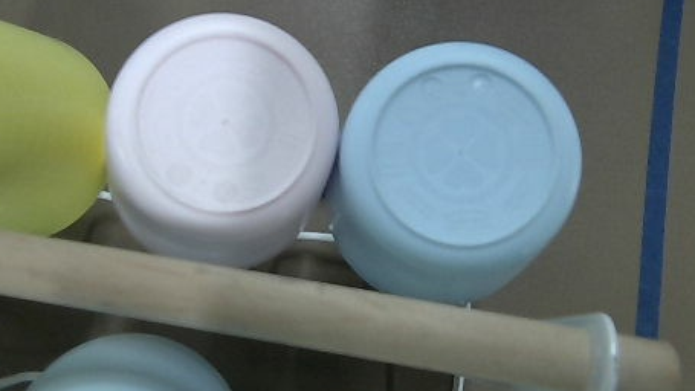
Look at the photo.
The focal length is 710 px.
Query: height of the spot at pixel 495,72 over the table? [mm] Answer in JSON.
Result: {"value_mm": 162}
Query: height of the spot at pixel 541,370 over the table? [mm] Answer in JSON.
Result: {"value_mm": 175}
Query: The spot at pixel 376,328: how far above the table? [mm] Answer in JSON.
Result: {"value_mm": 175}
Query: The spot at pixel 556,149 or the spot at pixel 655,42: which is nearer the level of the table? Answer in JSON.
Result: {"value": "spot at pixel 655,42"}
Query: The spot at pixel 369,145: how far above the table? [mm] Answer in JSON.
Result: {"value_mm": 159}
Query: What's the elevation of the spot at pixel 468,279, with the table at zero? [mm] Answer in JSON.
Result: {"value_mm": 153}
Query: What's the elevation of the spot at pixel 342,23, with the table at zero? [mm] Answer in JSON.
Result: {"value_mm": 0}
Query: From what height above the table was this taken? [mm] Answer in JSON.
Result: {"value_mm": 324}
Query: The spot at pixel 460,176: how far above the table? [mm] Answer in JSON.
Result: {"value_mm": 160}
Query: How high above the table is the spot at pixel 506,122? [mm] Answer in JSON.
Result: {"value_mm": 161}
